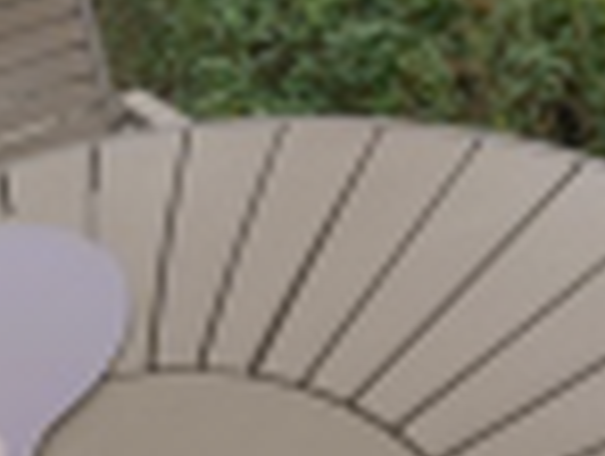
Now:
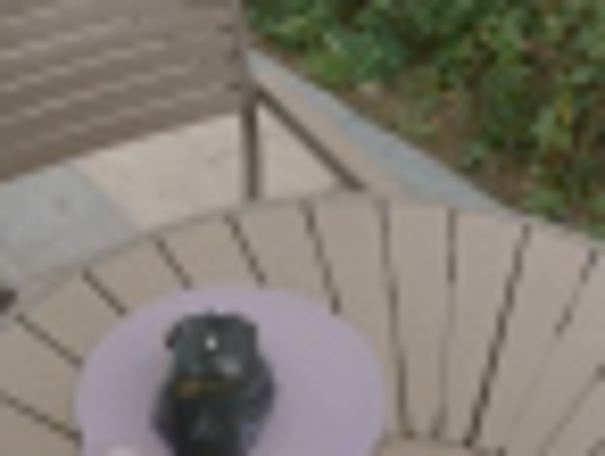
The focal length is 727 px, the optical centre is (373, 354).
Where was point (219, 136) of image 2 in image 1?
hidden
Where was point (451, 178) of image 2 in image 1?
hidden
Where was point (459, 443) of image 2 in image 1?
[237, 370]
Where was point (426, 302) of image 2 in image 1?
[219, 214]
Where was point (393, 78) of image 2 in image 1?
hidden
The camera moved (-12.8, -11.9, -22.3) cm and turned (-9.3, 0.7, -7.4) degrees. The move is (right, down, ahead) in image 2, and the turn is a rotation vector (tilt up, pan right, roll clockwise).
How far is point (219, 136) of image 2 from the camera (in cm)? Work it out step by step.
Same point in image 1: hidden, so can't triangulate
Estimated depth ≈ 205.2 cm
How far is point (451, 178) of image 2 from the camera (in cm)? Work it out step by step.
Same point in image 1: hidden, so can't triangulate
Estimated depth ≈ 204.4 cm
